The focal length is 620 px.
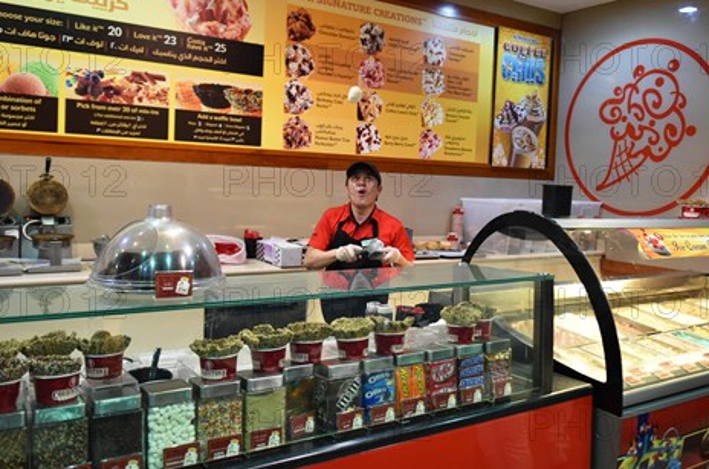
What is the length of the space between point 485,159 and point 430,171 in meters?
0.68

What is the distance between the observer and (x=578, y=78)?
599cm

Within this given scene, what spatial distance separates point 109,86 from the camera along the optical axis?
156 inches

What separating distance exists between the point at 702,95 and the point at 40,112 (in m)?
4.92

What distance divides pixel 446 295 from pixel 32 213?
2.73 metres

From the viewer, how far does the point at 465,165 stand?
5.67m

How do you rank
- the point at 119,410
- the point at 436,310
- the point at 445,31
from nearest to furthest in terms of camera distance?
the point at 119,410, the point at 436,310, the point at 445,31

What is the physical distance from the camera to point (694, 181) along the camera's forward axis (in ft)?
16.7

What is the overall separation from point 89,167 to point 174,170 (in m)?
0.54

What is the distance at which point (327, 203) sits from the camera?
16.1 feet

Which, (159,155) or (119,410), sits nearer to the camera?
(119,410)

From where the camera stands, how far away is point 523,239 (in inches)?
101

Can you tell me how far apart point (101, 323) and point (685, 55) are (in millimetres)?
5182

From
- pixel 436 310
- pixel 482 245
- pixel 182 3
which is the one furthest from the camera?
pixel 182 3

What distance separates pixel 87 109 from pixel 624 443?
3.49 metres

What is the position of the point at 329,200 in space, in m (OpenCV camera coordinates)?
(-0.20, -0.27, 4.92)

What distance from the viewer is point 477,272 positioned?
2278 millimetres

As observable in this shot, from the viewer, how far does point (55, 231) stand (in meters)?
3.71

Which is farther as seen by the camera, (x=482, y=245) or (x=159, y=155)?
(x=159, y=155)

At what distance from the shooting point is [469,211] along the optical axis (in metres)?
5.50

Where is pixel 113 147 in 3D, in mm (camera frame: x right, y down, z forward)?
(-1543, -561, 4019)

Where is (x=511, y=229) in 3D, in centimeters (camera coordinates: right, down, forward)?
(66, -2, 259)

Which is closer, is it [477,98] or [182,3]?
[182,3]
